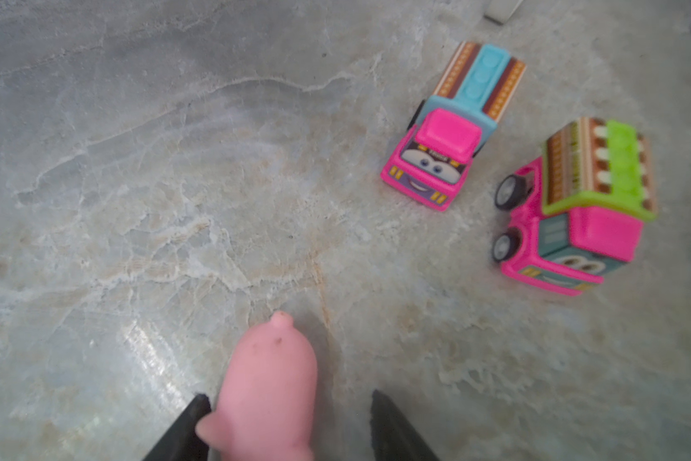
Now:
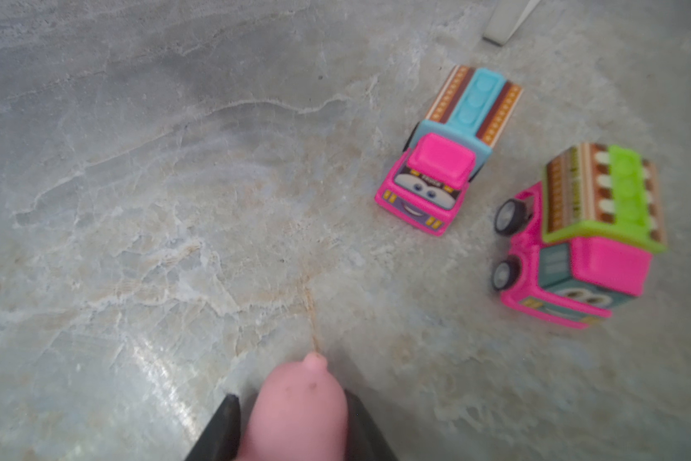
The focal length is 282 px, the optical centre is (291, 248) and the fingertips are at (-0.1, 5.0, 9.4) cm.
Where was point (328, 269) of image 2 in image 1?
[336, 244]
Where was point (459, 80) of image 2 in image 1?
[466, 56]
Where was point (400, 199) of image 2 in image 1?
[406, 175]
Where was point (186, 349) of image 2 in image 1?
[199, 323]
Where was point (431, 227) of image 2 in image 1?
[435, 203]
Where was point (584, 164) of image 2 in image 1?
[584, 138]
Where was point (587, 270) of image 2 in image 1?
[584, 238]
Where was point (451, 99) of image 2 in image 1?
[458, 75]
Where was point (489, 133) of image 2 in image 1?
[495, 108]
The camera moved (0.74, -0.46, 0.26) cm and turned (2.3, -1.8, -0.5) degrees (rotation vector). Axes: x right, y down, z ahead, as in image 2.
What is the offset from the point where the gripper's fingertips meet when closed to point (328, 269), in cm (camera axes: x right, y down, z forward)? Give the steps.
Match in image 1: (336, 244)
Lens distortion: small
Corrected for the turn = (336, 244) rotated by (-2.3, 1.8, 0.5) degrees = (345, 256)
Shift in x = 345 - 328 = 17 px
Pixels from centre = 345 - 291 = 54 px
Depth = (focal length * move right - pixels from centre * move ahead) / shift = (282 * 0.74 - 54 * 0.26) / 17 = (208.68 - 14.04) / 17 = 194.64 / 17 = 11.4 cm
Right of the camera = (x - centre x) * depth / focal length = (328 - 291) * 11.4 / 282 = 1.5 cm
Down from the camera = (y - centre y) * depth / focal length = (269 - 248) * 11.4 / 282 = 0.8 cm
From the fingertips = (right, down, depth) - fingertips = (1.5, 0.8, 11.4) - (-0.1, 5.0, 9.4) = (1.6, -4.2, 2.0) cm
Is that point where the fingertips would close? no
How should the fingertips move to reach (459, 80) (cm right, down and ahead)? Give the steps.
Match in image 1: (466, 56)
Lens distortion: small
Corrected for the turn = (466, 56) rotated by (-2.3, 1.8, 0.5) degrees = (475, 70)
Shift in x = 475 - 459 = 16 px
Pixels from centre = 475 - 291 = 184 px
Depth = (focal length * move right - pixels from centre * move ahead) / shift = (282 * 0.74 - 184 * 0.26) / 16 = (208.68 - 47.84) / 16 = 160.84 / 16 = 10.1 cm
Right of the camera ~ 6.1 cm
Down from the camera ~ -5.7 cm
From the fingertips = (right, down, depth) - fingertips = (6.1, -5.7, 10.1) - (-0.1, 5.0, 9.4) = (6.2, -10.7, 0.7) cm
Is that point where the fingertips would close? no
